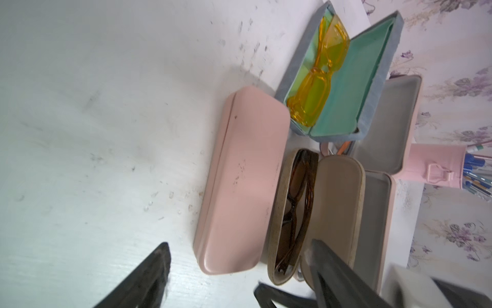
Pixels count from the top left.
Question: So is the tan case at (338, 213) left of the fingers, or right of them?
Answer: Right

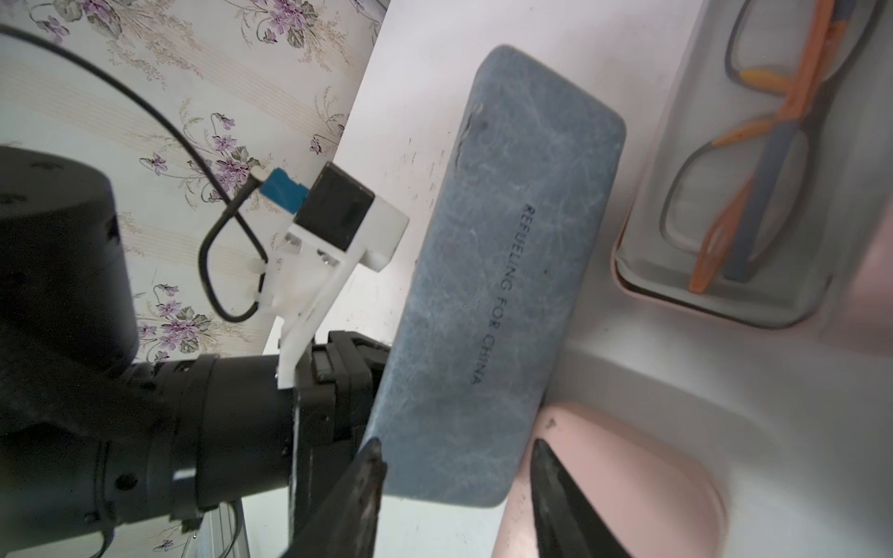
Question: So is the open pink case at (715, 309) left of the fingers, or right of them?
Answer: Right

